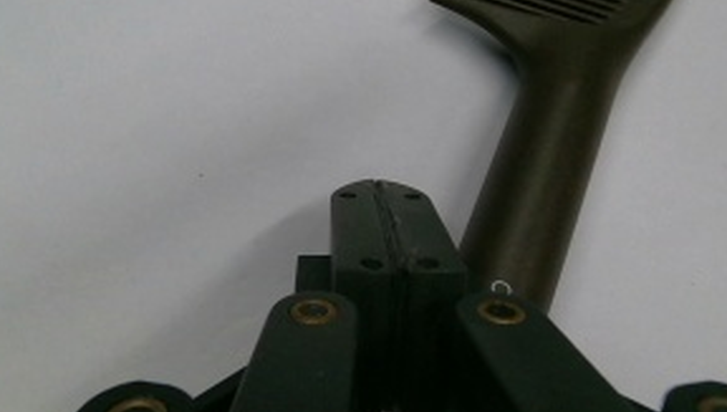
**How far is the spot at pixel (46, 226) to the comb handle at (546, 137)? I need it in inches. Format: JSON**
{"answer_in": 4}

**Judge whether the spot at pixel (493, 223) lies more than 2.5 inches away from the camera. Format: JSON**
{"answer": true}

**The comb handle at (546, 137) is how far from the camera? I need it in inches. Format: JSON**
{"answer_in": 4}

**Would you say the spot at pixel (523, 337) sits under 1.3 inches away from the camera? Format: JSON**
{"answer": false}

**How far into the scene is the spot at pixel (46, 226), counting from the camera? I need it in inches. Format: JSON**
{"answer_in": 4}

